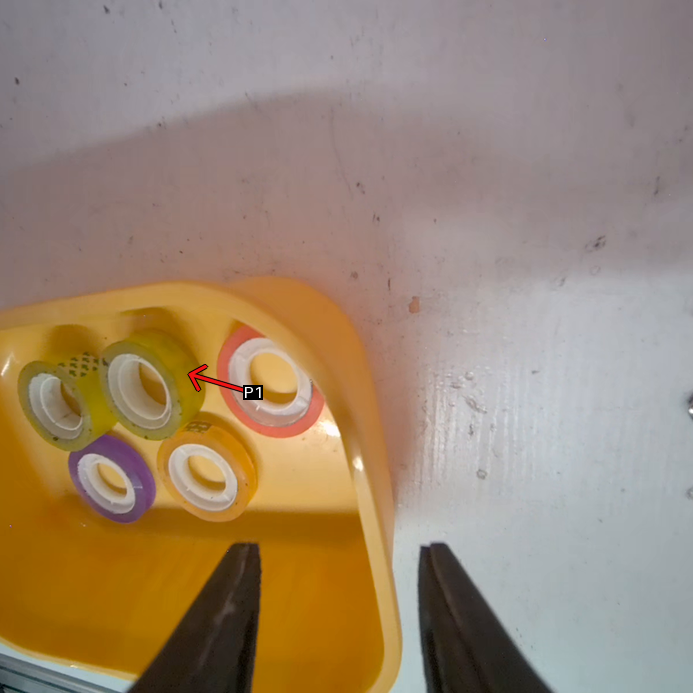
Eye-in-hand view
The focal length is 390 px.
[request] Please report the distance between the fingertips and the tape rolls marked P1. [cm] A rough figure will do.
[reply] 12
